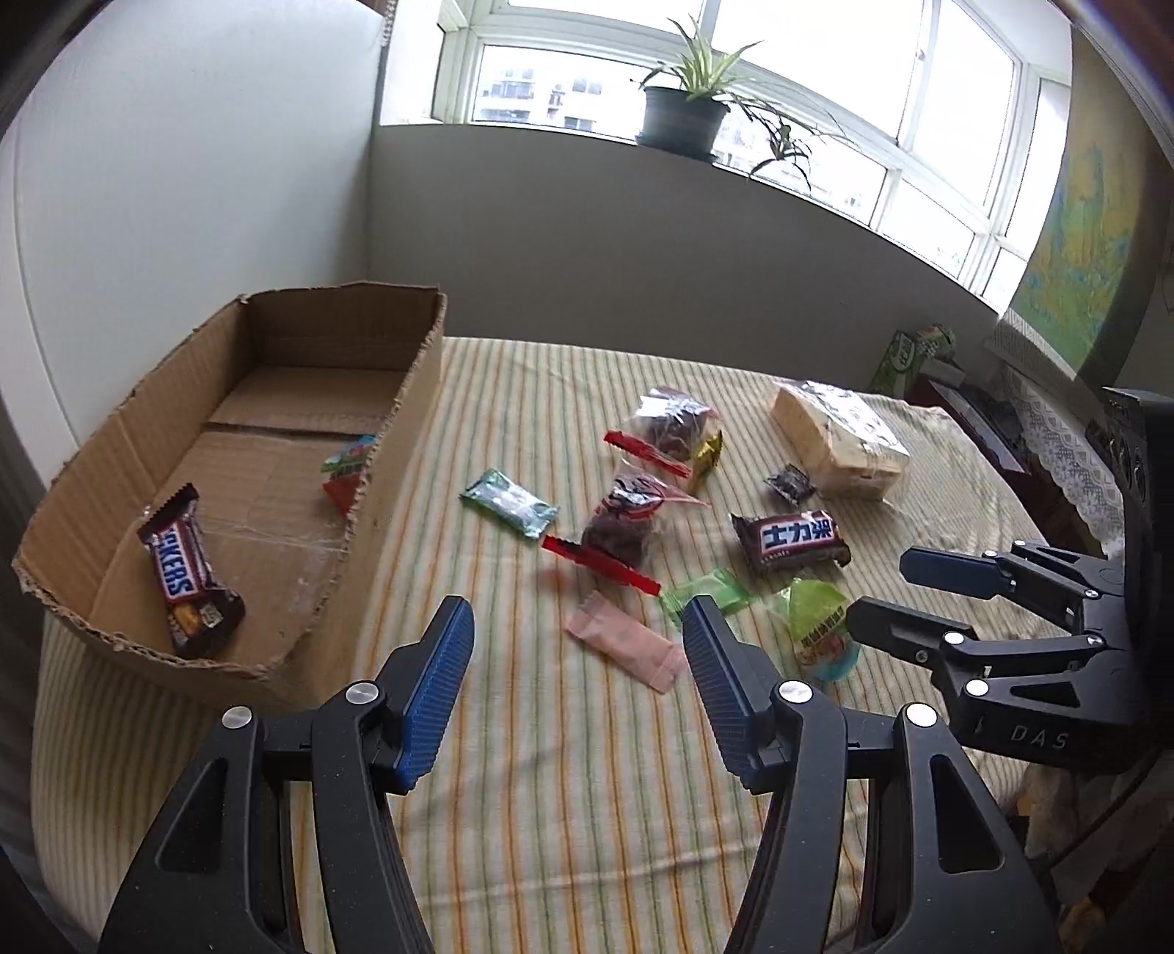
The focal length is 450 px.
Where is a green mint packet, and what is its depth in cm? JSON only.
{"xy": [495, 492], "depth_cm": 22.7}
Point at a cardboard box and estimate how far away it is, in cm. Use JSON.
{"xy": [295, 372], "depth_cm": 27.4}
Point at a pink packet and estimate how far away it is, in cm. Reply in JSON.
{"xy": [601, 624], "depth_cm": 18.2}
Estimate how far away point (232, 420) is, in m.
0.23
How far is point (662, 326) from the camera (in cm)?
78.7
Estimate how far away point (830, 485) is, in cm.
27.3
